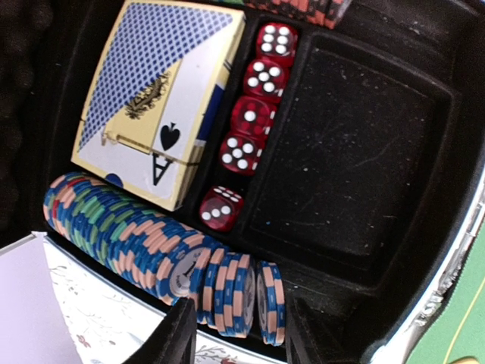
Which way and how far, horizontally and vertically, to line the fingers up with the black case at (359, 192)? Roughly is fine.
2 in to the right, then 1 in up
